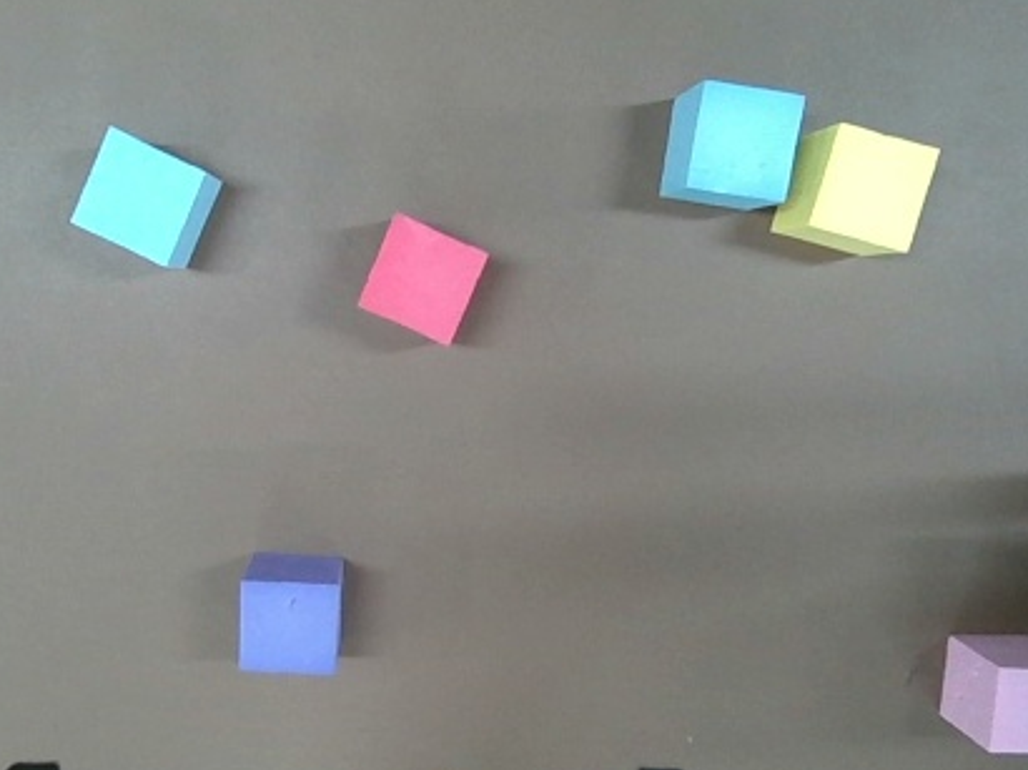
Input: Width of the purple cube at (287,590) please. Report lengths in inches.
Output: 2.4 in.
Input: Looking at the picture, what's the actual width of the pink block at (427,272) (inches)?
Output: 2.3 in.
Input: What's the depth of the pink block at (427,272) in this frame (inches)?
Output: 22.2 in.
